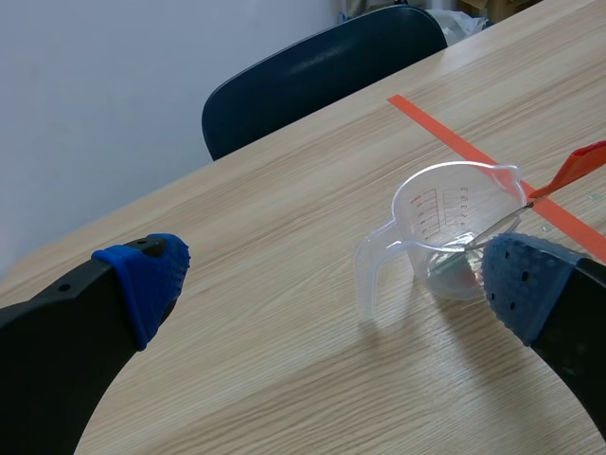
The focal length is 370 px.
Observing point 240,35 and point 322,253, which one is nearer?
point 322,253

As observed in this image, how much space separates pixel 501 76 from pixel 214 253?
45.5cm

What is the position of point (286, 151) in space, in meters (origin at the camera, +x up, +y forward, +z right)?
(0.124, 0.553, -0.030)

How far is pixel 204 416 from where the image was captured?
0.315 m

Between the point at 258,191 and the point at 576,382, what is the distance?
0.455m

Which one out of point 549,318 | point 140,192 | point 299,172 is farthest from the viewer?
point 140,192

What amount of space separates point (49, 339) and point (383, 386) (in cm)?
26.2

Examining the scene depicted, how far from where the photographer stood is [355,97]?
1.948 ft

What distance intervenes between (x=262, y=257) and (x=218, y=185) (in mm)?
180

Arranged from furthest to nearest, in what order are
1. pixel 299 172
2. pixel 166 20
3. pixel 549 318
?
pixel 166 20 → pixel 299 172 → pixel 549 318

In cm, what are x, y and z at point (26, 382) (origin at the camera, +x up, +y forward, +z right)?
(-2.5, 6.3, -4.8)

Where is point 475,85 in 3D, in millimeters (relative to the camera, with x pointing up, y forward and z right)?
(208, 514, 236)

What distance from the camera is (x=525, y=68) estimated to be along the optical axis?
50.3 cm

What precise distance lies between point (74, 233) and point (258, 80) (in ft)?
1.266

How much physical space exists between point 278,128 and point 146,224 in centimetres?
26.0

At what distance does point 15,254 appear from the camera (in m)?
0.583

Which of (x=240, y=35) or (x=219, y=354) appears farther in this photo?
(x=240, y=35)

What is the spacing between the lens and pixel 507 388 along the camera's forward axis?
0.847 ft

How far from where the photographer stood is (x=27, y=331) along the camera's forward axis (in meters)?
0.062

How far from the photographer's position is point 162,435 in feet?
1.033

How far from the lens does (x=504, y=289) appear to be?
0.325 feet

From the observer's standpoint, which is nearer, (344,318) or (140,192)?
(344,318)

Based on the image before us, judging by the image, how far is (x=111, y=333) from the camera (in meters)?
0.083
